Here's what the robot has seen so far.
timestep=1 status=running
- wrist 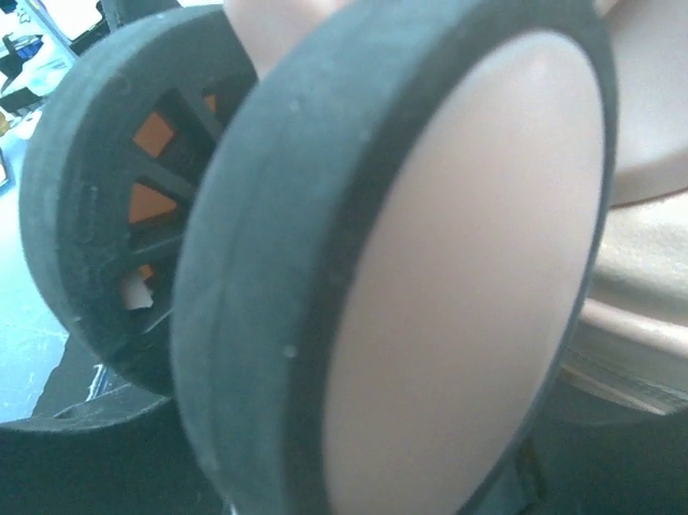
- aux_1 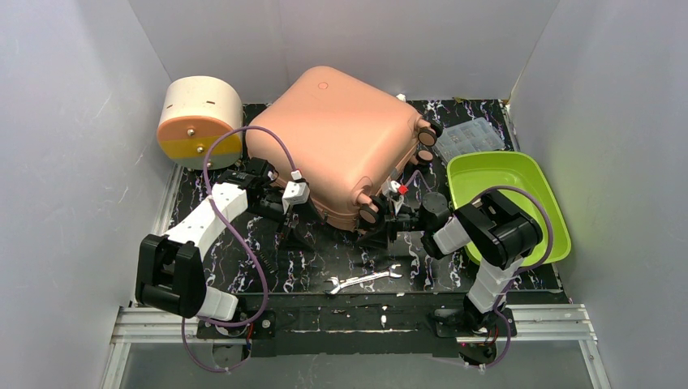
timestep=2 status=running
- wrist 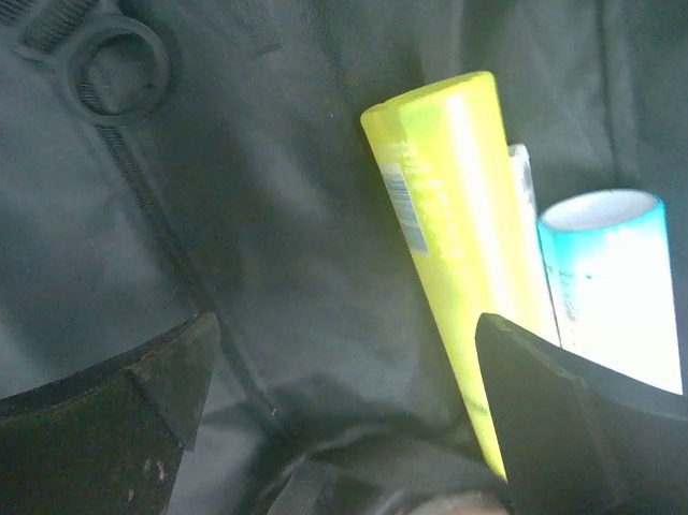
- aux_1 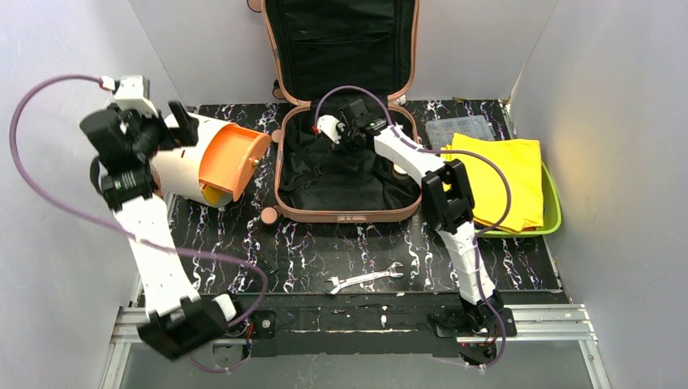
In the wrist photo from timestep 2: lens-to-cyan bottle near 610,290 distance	0.18 m.
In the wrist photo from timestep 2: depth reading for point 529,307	0.17 m.
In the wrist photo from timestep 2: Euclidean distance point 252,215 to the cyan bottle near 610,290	0.14 m.
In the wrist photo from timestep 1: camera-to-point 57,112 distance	0.07 m.
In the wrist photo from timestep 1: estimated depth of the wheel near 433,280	0.04 m.
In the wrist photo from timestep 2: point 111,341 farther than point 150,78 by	0.02 m.
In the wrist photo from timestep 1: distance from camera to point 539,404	0.07 m.
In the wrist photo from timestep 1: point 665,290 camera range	0.07 m.
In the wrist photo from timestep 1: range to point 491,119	0.04 m.
